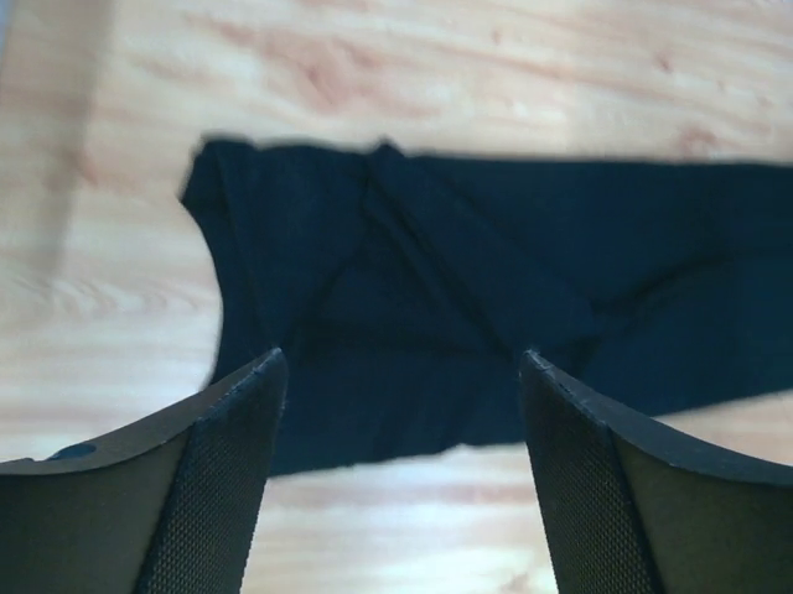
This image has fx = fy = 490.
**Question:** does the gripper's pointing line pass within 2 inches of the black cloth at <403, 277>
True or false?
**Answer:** false

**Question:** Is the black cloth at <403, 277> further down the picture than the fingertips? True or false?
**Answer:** false

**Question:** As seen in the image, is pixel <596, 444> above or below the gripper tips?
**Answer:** below

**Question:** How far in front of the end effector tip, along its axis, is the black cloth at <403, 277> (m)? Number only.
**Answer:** 0.144

